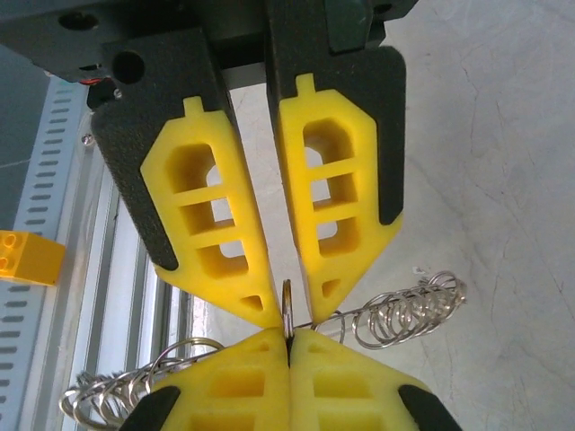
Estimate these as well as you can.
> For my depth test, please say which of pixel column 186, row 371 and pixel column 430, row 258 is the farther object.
Pixel column 430, row 258.
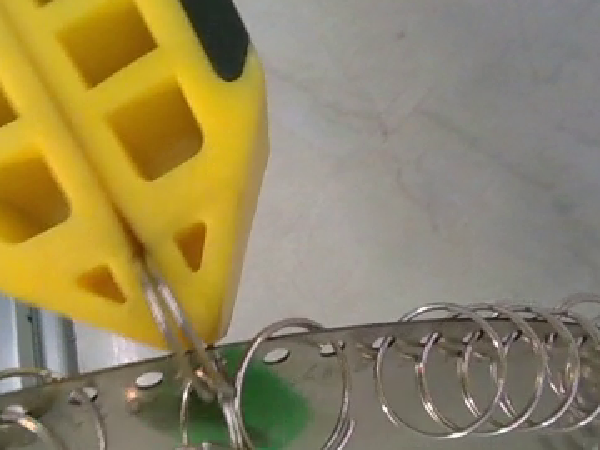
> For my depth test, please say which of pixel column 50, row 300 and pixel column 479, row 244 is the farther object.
Pixel column 479, row 244.
